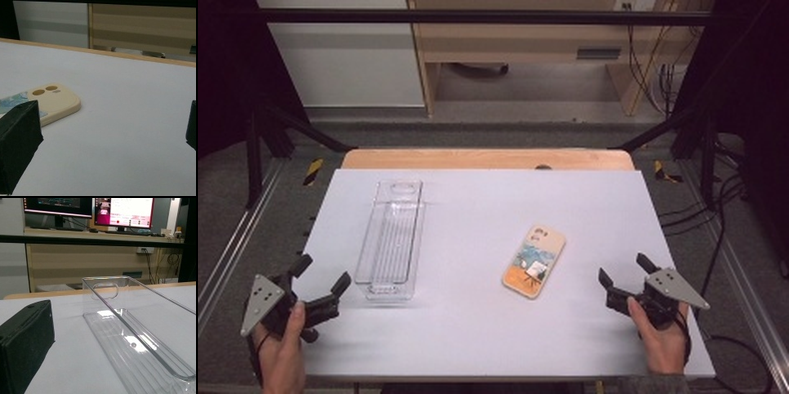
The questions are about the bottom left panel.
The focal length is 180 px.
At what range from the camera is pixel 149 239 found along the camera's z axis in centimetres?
161.2

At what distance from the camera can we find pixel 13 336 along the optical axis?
64 mm

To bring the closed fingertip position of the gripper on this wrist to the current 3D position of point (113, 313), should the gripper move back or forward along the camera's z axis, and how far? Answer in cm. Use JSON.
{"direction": "forward", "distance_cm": 8.6}

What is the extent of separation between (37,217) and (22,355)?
84.31 inches

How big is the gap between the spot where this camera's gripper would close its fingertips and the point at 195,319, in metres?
0.137

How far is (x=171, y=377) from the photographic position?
117mm

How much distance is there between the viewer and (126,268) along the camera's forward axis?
5.513 feet

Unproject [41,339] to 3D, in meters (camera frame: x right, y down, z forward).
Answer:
(-0.025, 0.020, 0.082)

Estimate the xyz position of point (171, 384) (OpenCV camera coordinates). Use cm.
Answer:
(5.3, 6.4, 12.3)

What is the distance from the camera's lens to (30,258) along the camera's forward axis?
1390 millimetres

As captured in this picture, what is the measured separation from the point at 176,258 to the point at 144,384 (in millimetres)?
1907

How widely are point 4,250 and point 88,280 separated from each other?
1.196m

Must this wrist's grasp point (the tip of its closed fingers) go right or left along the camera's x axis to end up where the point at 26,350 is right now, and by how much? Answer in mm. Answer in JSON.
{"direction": "left", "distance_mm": 48}

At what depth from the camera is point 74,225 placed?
205.1 centimetres

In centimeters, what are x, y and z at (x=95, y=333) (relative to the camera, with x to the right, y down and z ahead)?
(-0.2, 5.9, 28.4)

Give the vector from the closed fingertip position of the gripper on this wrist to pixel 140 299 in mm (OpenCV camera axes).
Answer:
(56, -1, 201)

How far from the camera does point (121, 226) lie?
187.7 cm

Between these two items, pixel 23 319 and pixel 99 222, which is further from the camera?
pixel 99 222

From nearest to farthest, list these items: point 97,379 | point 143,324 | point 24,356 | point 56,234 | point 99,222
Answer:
point 24,356 < point 97,379 < point 143,324 < point 56,234 < point 99,222

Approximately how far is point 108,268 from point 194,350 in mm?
1437

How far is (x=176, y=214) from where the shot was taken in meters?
3.592

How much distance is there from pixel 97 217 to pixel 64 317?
5.545 feet

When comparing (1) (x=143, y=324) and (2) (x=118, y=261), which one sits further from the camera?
(2) (x=118, y=261)

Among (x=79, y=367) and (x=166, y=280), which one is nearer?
(x=79, y=367)

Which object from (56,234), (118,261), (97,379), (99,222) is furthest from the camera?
(99,222)

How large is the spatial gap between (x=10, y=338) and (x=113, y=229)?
6.690ft

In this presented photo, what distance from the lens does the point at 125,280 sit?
0.342m
